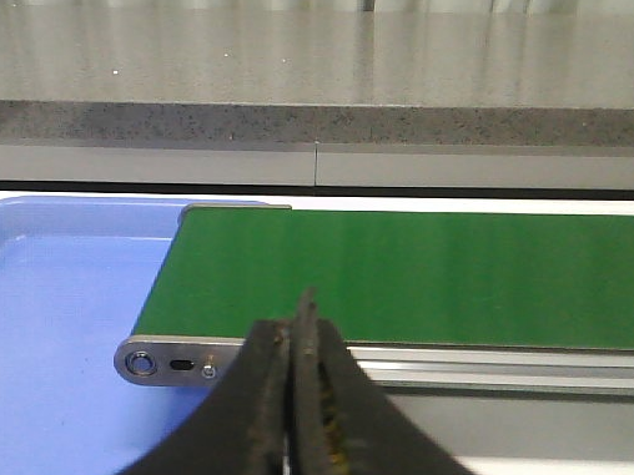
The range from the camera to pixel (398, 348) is 30 cm.
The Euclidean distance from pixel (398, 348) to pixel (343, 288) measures 6 cm.
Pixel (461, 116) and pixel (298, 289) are 32 cm apart.
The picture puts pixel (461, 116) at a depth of 59 cm.
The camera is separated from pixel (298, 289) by 35 cm.
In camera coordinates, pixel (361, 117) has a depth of 59 cm.
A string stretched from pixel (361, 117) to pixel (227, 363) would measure 35 cm.
